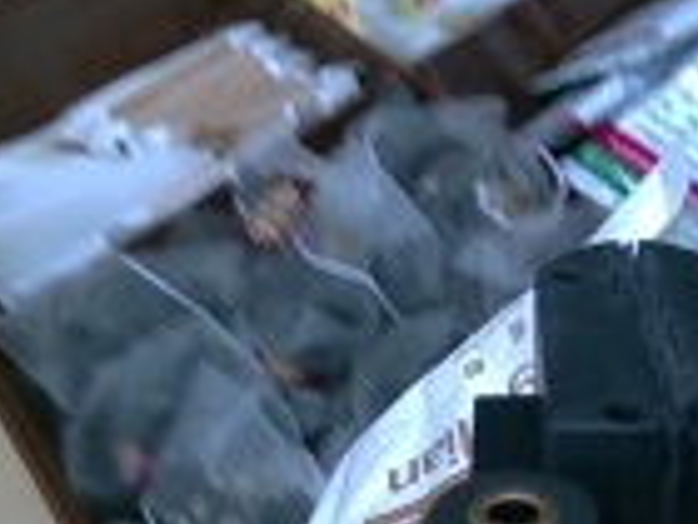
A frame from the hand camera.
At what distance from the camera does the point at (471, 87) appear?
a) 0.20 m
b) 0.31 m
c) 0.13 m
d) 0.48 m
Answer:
b
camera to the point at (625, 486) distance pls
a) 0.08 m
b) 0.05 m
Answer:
a
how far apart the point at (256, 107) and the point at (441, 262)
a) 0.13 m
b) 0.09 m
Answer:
b
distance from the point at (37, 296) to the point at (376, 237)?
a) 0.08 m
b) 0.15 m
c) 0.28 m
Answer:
a
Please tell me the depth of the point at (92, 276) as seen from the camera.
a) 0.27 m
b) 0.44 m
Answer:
a
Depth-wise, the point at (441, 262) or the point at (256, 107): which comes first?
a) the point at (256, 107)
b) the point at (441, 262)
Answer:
b
